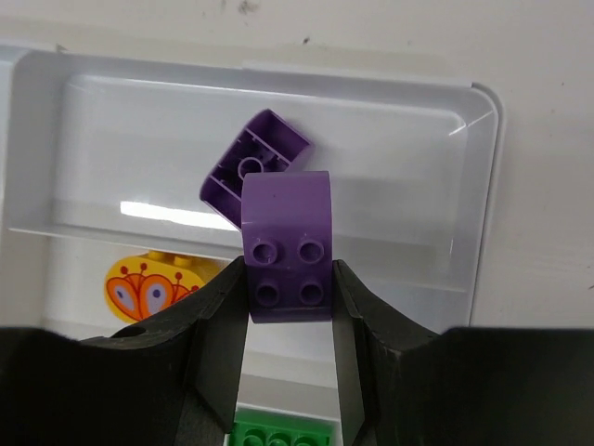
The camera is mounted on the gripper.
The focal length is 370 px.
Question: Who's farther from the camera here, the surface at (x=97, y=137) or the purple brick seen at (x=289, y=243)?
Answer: the surface at (x=97, y=137)

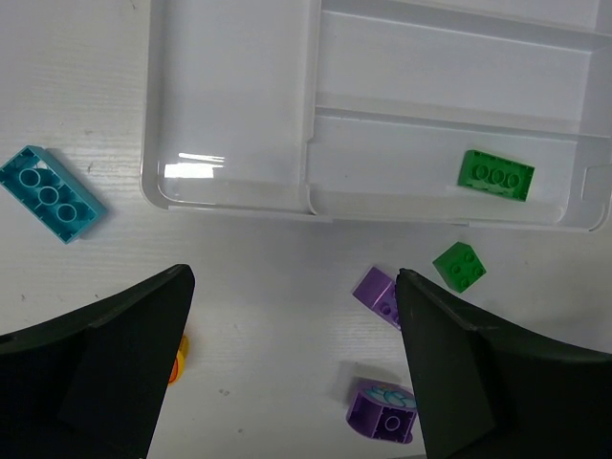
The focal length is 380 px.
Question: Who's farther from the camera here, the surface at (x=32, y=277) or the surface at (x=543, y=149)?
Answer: the surface at (x=543, y=149)

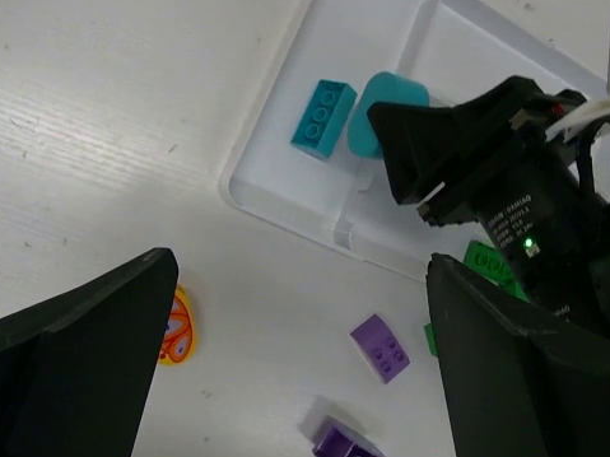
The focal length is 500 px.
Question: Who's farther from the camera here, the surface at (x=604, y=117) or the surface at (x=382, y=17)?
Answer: the surface at (x=382, y=17)

